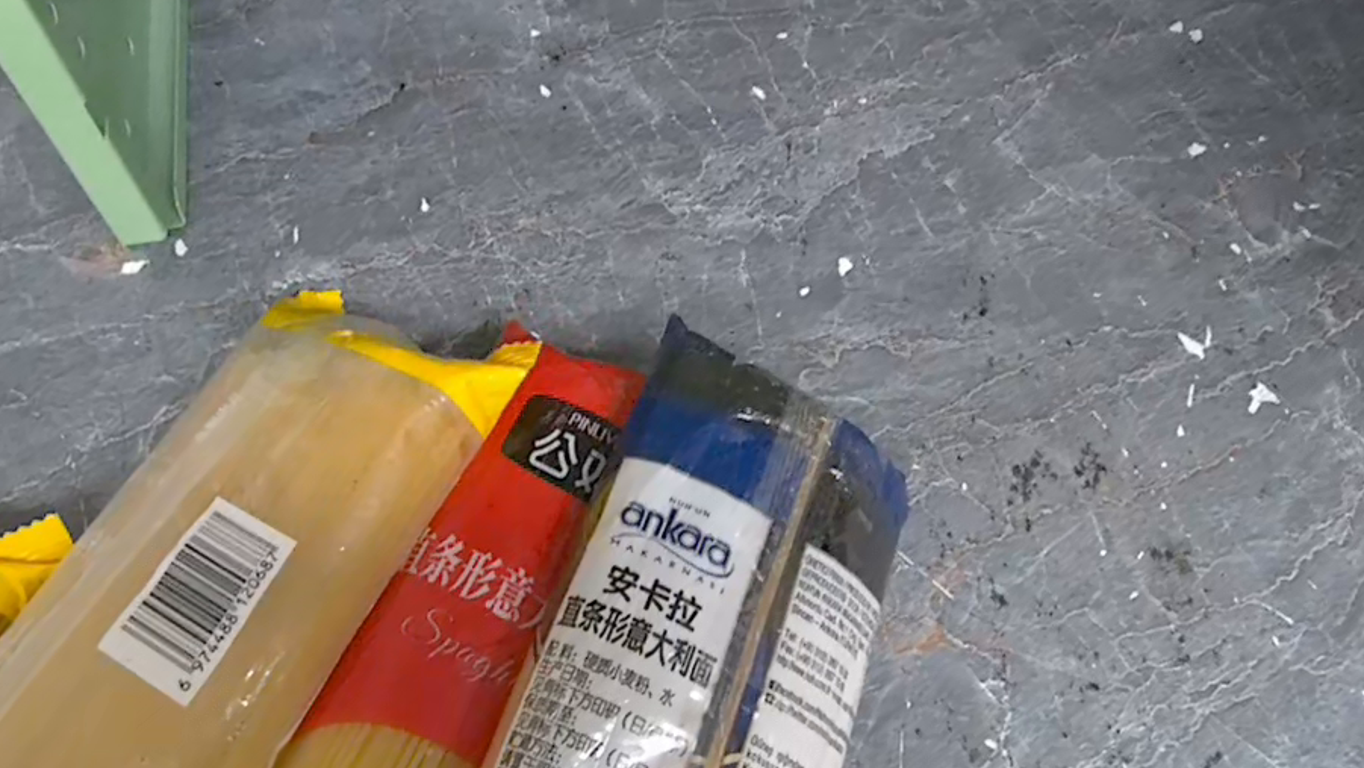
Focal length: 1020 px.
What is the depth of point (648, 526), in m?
0.233
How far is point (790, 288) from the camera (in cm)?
31.6
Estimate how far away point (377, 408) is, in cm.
24.1
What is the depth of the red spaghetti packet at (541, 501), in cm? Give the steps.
Physical size ≈ 10.1 cm
Opposite edges: (399, 729), (624, 370)
Size in the image = sqrt((624 - 399)^2 + (729 - 370)^2) = 424 px
Depth = focal length * physical size / size in the image = 1020 * 10.1 / 424 = 24.3 cm
